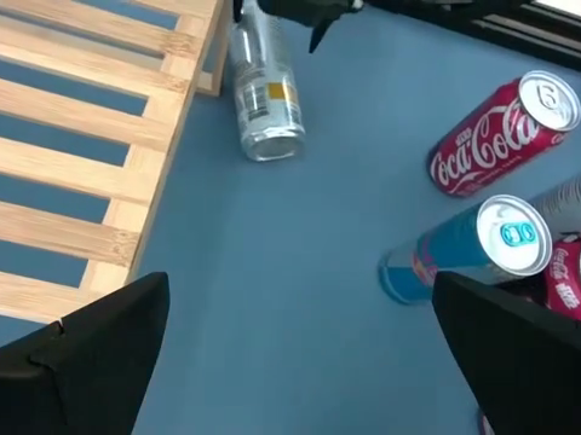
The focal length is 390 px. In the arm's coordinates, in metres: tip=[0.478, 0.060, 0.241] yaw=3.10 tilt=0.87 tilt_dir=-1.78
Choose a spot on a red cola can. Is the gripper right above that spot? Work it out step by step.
Red cola can: pixel (499, 133)
Spot straight below the gripper: (225, 382)
Offset right in the image ≈ 0.198 m
Offset up in the image ≈ 0.174 m
Image right, in the arm's axes = (cos(yaw), sin(yaw)) = (cos(3.10), sin(3.10)) = (-0.999, 0.042)
Image up, in the arm's axes = (-sin(yaw), cos(yaw)) = (-0.042, -0.999)
Move = offset right × image right + offset up × image up = 0.198 × (-0.999, 0.042) + 0.174 × (-0.042, -0.999) = (-0.205, -0.166) m
Goal = tip + move = (0.478, 0.060) + (-0.205, -0.166) = (0.273, -0.106) m
Length of the move = √((-0.205)² + (-0.166)²) = 0.264 m
Lined up (within 0.02 m)? 0.264 ≥ 0.02, so no
